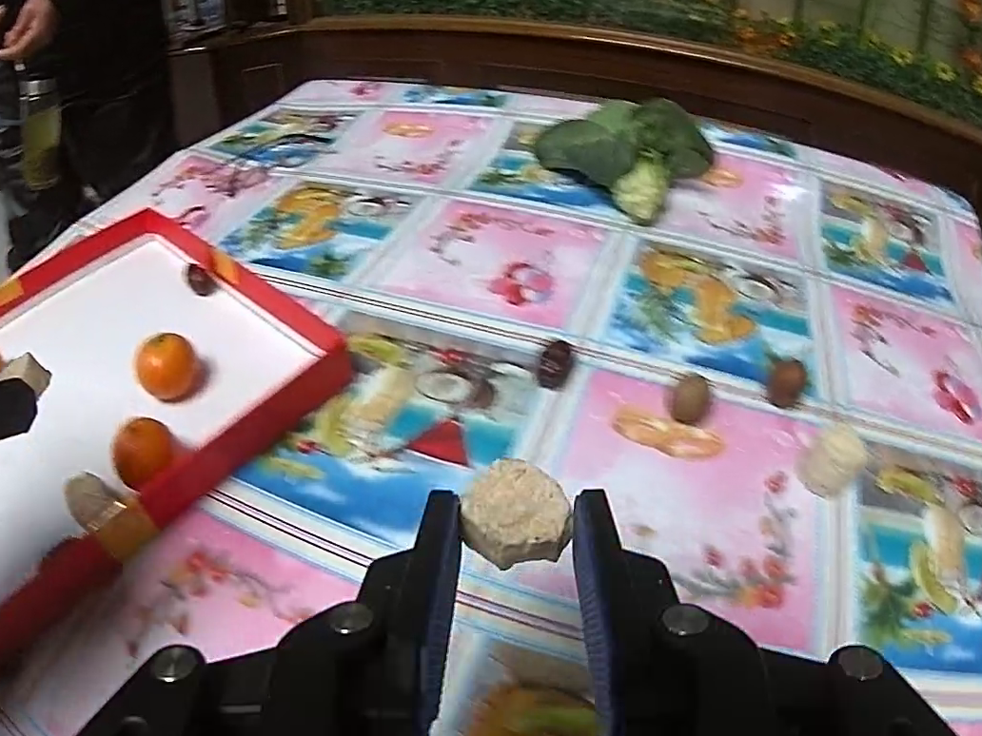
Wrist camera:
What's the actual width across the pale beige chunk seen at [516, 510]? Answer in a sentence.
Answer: Width-wise, the pale beige chunk seen at [516, 510] comes in at 2.3 cm.
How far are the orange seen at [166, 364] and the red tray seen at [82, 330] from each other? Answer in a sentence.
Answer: The real-world distance between the orange seen at [166, 364] and the red tray seen at [82, 330] is approximately 12.3 cm.
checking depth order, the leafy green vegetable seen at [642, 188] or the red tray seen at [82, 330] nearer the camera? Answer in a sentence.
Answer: Between the leafy green vegetable seen at [642, 188] and the red tray seen at [82, 330], the one that comes first in depth is the red tray.
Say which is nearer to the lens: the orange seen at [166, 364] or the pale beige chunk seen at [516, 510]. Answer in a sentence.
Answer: Comparing how far the orange seen at [166, 364] and the pale beige chunk seen at [516, 510] are from the camera, the nearer is the pale beige chunk.
